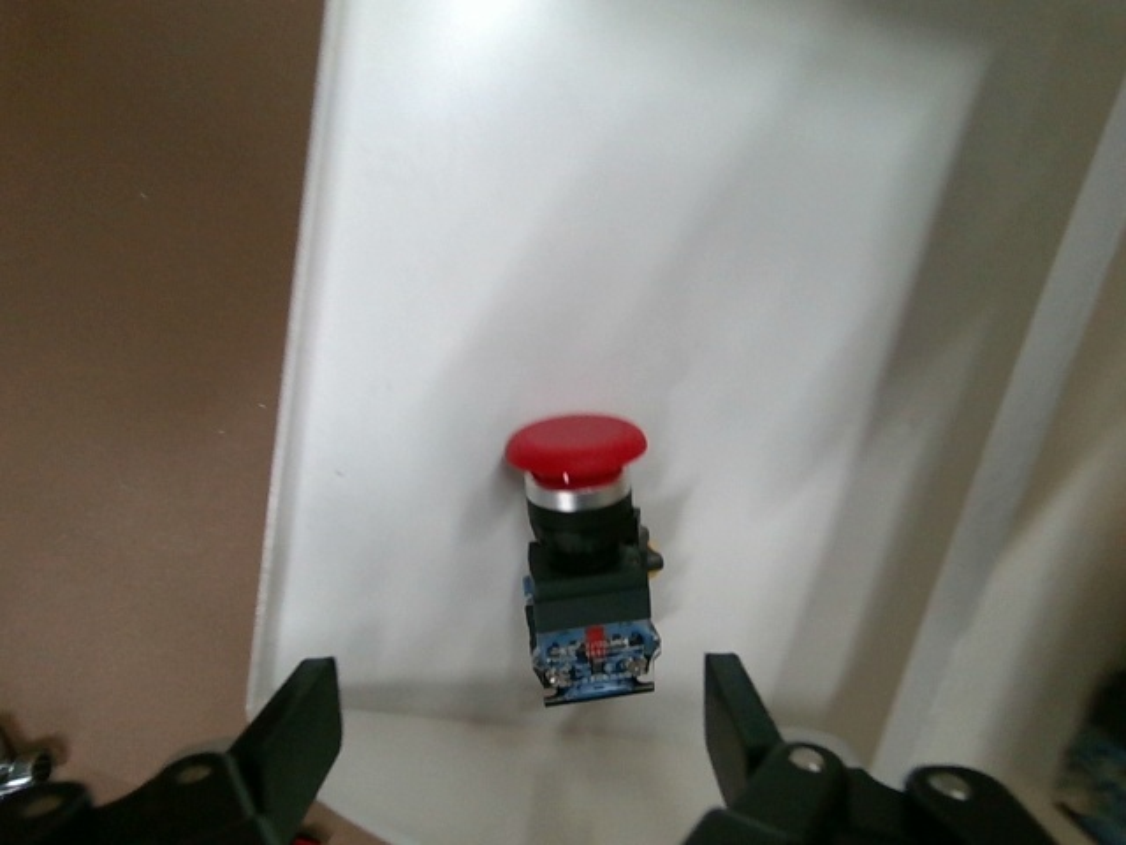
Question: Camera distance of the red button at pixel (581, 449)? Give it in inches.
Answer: 7.6

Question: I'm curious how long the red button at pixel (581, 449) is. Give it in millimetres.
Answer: 41

